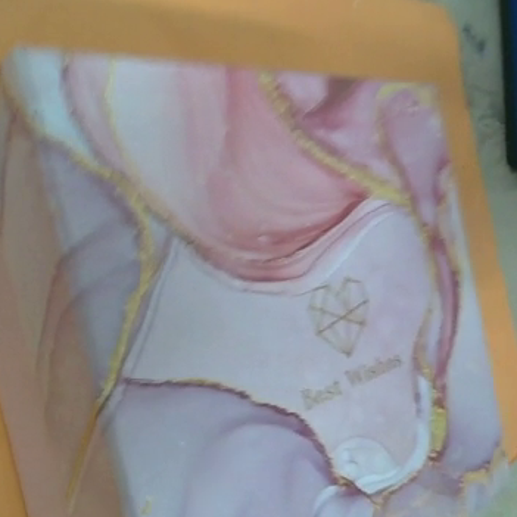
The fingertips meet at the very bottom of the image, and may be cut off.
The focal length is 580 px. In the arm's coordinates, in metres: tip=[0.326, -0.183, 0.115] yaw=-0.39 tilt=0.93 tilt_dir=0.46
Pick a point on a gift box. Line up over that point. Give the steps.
Gift box: pixel (249, 329)
Where the gripper would land: (153, 491)
Offset right in the image ≈ 0.024 m
Offset up in the image ≈ 0.036 m
Image right, in the arm's axes = (cos(yaw), sin(yaw)) = (cos(-0.39), sin(-0.39)) = (0.925, -0.380)
Image up, in the arm's axes = (-sin(yaw), cos(yaw)) = (0.380, 0.925)
Move = offset right * image right + offset up * image up = 0.024 * (0.925, -0.380) + 0.036 * (0.380, 0.925) = (0.036, 0.024) m
Target = tip + move = (0.326, -0.183) + (0.036, 0.024) = (0.362, -0.159) m
Distance to move = sqrt(0.036^2 + 0.024^2) = 0.043 m
Already lined up (within 0.02 m)? 0.043 >= 0.02, so no
